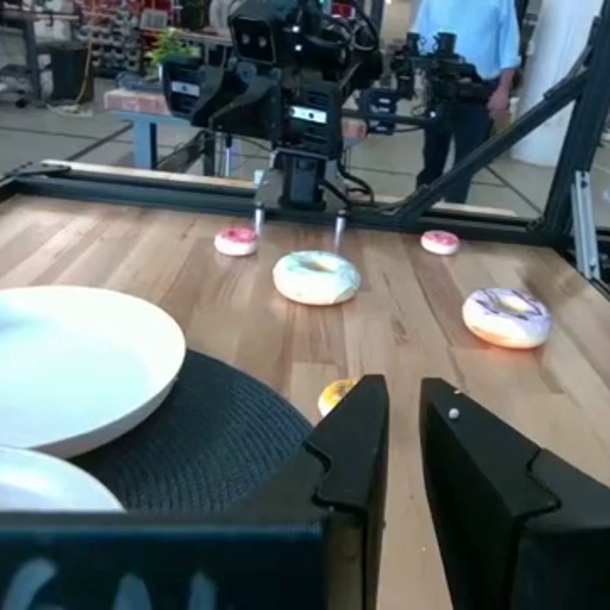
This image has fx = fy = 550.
<question>If one person said the pale glazed donut located at (507, 319) is left of the small donut located at (236, 239) and another said the small donut located at (236, 239) is left of the pale glazed donut located at (507, 319), which claim would be right, the first claim or the second claim?
a. the first claim
b. the second claim</question>
<answer>b</answer>
<question>If the pale glazed donut located at (507, 319) were slid straight up to the top edge of the photo, would it still be in the right half?
a. yes
b. no</question>
<answer>a</answer>
